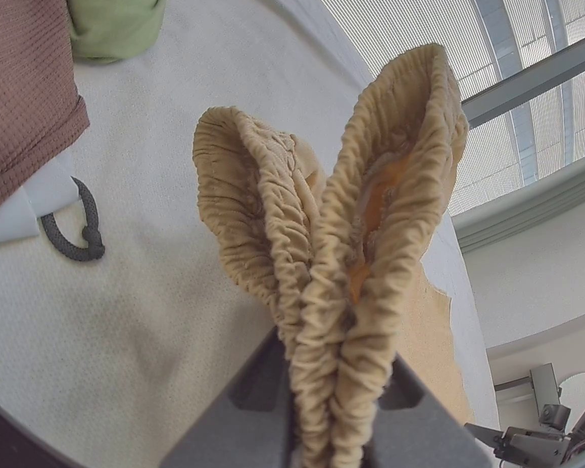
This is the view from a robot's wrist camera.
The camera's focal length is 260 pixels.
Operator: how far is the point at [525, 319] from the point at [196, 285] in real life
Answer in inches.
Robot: 83.4
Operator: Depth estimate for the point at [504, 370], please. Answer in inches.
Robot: 69.1
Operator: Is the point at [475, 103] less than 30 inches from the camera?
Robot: Nope
